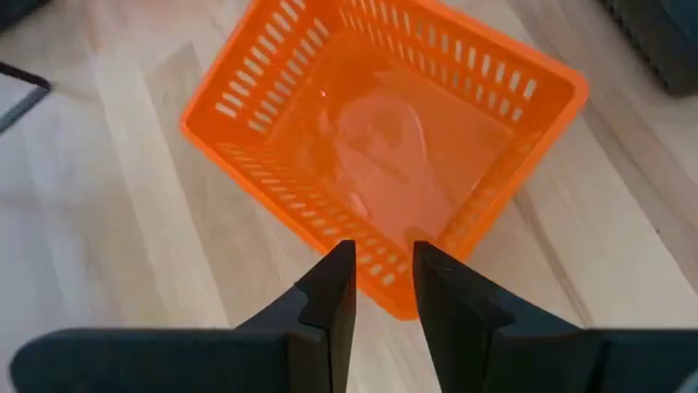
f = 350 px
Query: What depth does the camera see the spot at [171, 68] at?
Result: Close to 26.1 centimetres.
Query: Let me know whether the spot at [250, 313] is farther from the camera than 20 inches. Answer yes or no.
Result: No.
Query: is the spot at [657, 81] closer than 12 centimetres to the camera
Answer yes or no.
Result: No.
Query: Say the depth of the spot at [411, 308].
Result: Approximately 15.1 centimetres.
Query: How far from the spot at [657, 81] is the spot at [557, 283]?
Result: Close to 10.7 centimetres.
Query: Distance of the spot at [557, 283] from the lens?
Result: That's 17.1 centimetres.
